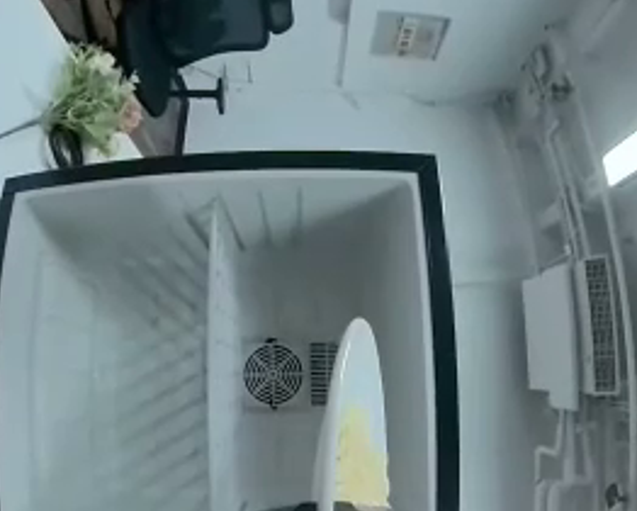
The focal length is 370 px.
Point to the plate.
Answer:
[341,444]

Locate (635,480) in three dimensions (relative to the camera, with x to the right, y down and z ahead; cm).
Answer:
(177.5, 114.2, 138.7)

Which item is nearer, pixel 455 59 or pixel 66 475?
pixel 66 475

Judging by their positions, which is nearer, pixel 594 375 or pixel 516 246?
pixel 594 375

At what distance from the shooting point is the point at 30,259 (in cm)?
33.7

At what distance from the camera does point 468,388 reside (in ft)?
8.32

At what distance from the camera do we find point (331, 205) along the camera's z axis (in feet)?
1.28

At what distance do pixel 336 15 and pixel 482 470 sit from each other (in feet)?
11.53

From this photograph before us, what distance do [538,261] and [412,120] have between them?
1.64 metres

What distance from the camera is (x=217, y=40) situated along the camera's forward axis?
1.74 meters

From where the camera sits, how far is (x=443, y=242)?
1.078 ft

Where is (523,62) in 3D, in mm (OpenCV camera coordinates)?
(1686, -1677, 2779)

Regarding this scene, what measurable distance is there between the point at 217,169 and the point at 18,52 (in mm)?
347

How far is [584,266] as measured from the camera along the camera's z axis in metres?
2.05

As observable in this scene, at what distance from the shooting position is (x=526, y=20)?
93.71 inches

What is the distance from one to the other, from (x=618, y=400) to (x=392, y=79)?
3035mm

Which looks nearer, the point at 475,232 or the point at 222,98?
the point at 222,98

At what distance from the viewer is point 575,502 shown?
6.384ft
